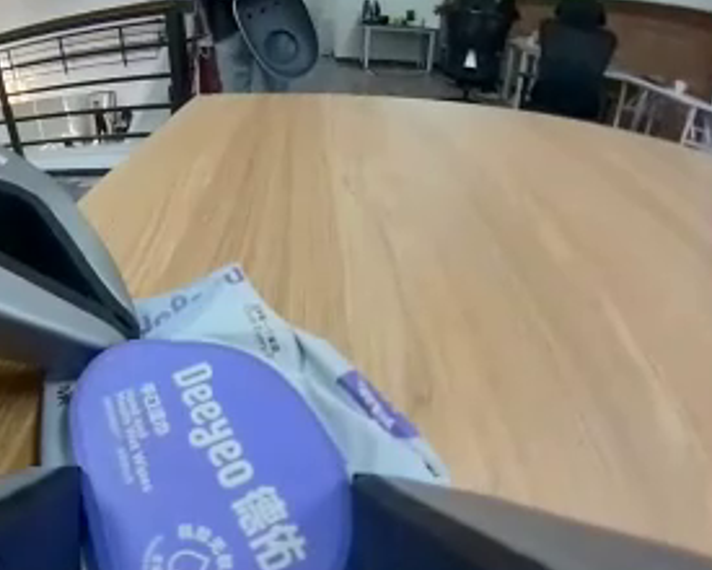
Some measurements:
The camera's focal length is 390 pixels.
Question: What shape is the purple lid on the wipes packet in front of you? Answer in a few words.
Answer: A rounded oval

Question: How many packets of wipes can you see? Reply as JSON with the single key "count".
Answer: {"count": 1}

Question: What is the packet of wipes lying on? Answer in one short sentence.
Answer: The packet of wipes is on a wooden table.

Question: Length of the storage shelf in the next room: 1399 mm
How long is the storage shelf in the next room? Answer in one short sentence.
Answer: The storage shelf in the next room is 1399 mm long.

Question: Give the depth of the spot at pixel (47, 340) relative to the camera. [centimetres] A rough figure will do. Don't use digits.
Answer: ten centimetres

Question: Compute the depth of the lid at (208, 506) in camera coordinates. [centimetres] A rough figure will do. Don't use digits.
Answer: eight centimetres

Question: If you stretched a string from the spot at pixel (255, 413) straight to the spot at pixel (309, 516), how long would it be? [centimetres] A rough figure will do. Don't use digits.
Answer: three centimetres

